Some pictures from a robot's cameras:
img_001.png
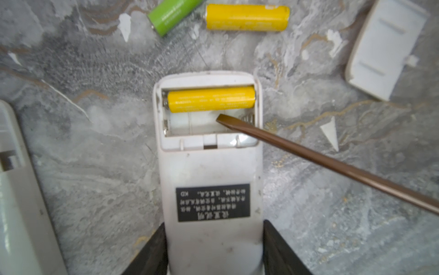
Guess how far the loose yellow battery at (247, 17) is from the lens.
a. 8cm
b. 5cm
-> a
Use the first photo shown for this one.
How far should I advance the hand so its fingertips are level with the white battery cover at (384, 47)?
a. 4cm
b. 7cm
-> a
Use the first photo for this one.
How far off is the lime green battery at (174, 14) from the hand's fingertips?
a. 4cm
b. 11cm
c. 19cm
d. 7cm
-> b
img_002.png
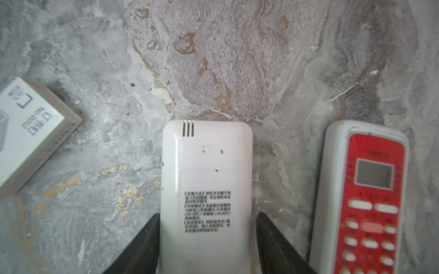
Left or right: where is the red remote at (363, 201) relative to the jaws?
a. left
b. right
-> b
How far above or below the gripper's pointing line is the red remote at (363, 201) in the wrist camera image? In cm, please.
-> up: 1cm
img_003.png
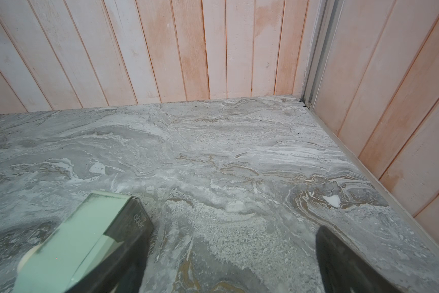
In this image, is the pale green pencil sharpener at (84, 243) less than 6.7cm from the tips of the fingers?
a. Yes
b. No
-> b
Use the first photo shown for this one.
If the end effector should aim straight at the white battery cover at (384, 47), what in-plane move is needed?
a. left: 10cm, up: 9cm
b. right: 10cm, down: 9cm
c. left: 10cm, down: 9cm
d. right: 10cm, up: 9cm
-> d
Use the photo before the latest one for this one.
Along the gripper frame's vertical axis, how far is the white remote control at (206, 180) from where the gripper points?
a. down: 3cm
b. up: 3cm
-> b
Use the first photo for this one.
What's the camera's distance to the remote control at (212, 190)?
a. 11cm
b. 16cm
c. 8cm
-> c
